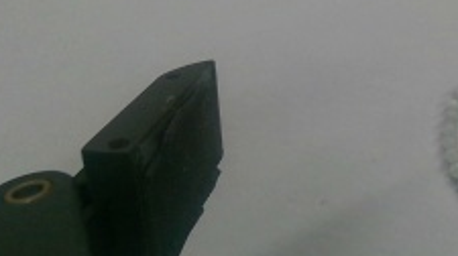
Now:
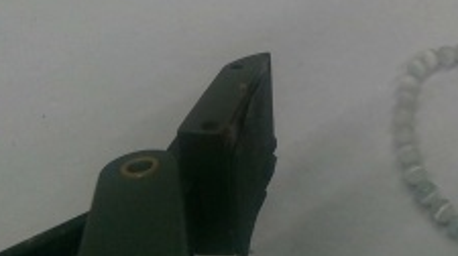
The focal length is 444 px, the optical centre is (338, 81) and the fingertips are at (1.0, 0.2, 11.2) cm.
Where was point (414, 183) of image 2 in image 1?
[457, 178]
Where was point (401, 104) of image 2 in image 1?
[447, 120]
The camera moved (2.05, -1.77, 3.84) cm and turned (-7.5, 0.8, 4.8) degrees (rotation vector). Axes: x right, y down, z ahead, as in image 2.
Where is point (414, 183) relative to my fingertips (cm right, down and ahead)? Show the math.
In image 1: (457, 178)
Lens distortion: small
Corrected for the turn = (457, 178) rotated by (7.5, -0.8, -4.8) degrees = (453, 109)
Parallax in y = 109 - 183 = -74 px
Pixels from centre = 109 - 81 = 28 px
Depth = (focal length × move down - pixels from centre × move ahead) / parallax = (444 × (-1.77) - 28 × 3.84) / (-74) = (-785.88 - 107.52) / (-74) = -893.4 / (-74) = 12.1 cm
Right of the camera = (x - centre x) × depth / focal length = (414 - 338) × 12.1 / 444 = 2.1 cm
Down from the camera = (y - centre y) × depth / focal length = (183 - 81) × 12.1 / 444 = 2.8 cm
From the fingertips = (right, down, depth) - fingertips = (2.1, 2.8, 12.1) - (1.0, 0.2, 11.2) = (1.1, 2.6, 0.9) cm
Between the fingers? no
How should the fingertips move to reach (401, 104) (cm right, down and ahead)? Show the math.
In image 1: (447, 120)
Lens distortion: small
Corrected for the turn = (447, 120) rotated by (7.5, -0.8, -4.8) degrees = (441, 53)
Parallax in y = 53 - 104 = -51 px
Pixels from centre = 53 - 81 = -28 px
Depth = (focal length × move down - pixels from centre × move ahead) / parallax = (444 × (-1.77) - (-28) × 3.84) / (-51) = (-785.88 - (-107.52)) / (-51) = -678.36 / (-51) = 13.3 cm
Right of the camera = (x - centre x) × depth / focal length = (401 - 338) × 13.3 / 444 = 1.9 cm
Down from the camera = (y - centre y) × depth / focal length = (104 - 81) × 13.3 / 444 = 0.7 cm
From the fingertips = (right, down, depth) - fingertips = (1.9, 0.7, 13.3) - (1.0, 0.2, 11.2) = (0.9, 0.5, 2.1) cm
Between the fingers? no
